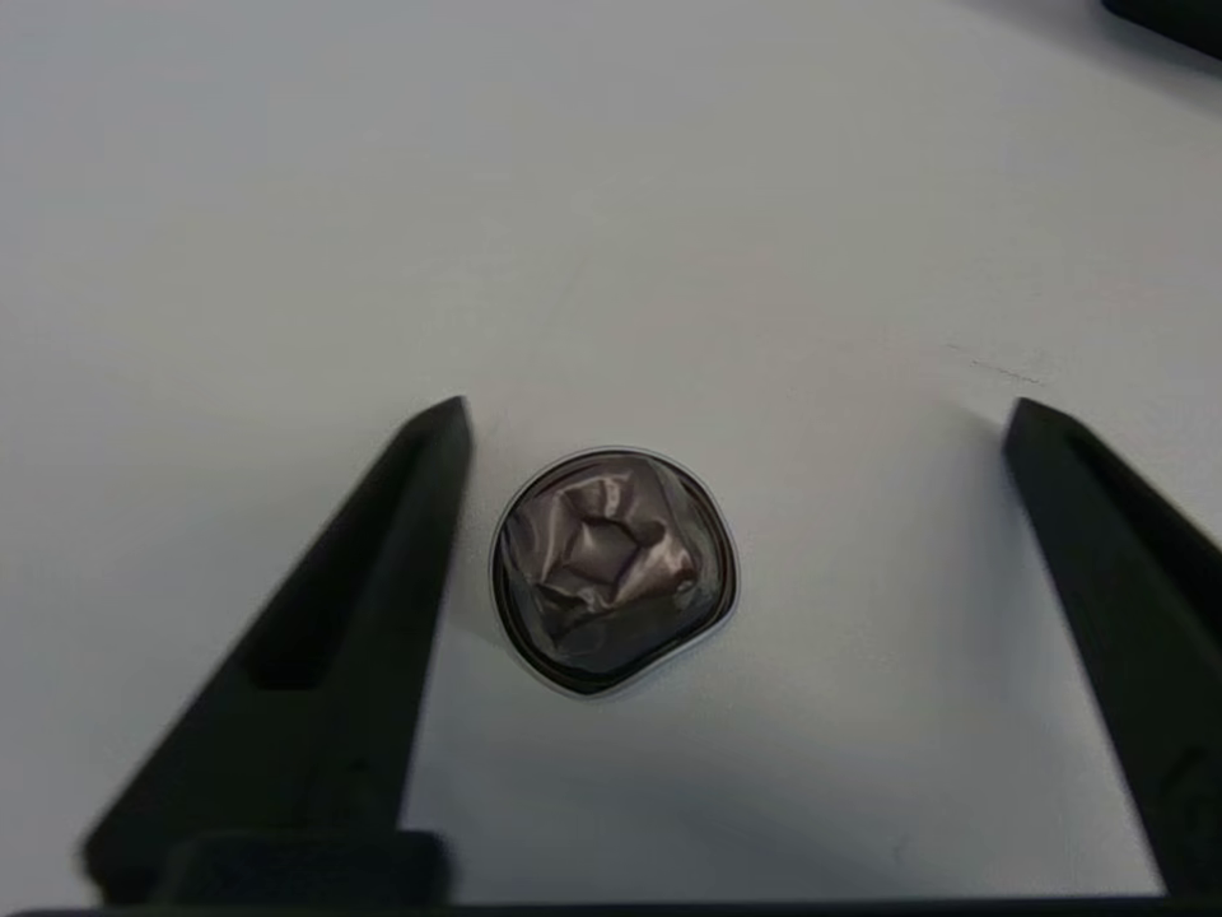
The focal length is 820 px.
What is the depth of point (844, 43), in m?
0.149
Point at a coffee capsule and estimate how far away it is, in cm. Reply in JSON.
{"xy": [612, 571], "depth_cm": 9.5}
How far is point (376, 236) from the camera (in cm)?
13.5
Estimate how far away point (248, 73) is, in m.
0.142
